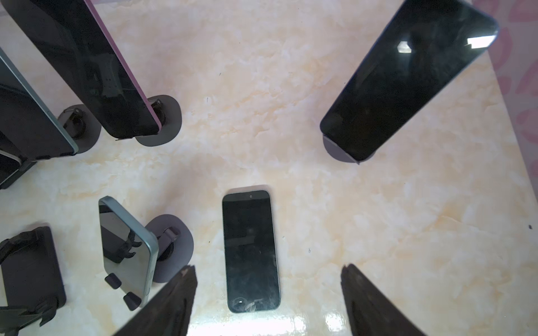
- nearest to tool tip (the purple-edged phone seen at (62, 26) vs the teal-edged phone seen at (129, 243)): the teal-edged phone
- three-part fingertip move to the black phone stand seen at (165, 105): left 166mm, then up 34mm, then forward 264mm
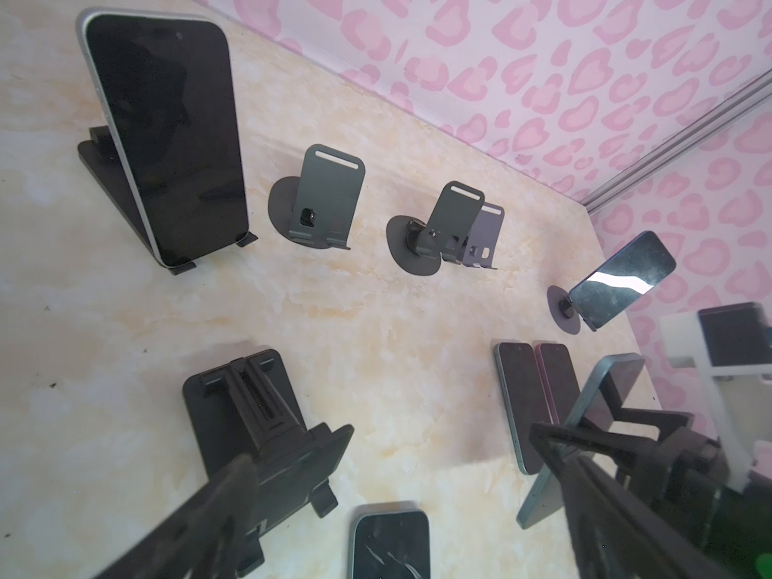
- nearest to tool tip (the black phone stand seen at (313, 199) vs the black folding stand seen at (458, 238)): the black phone stand
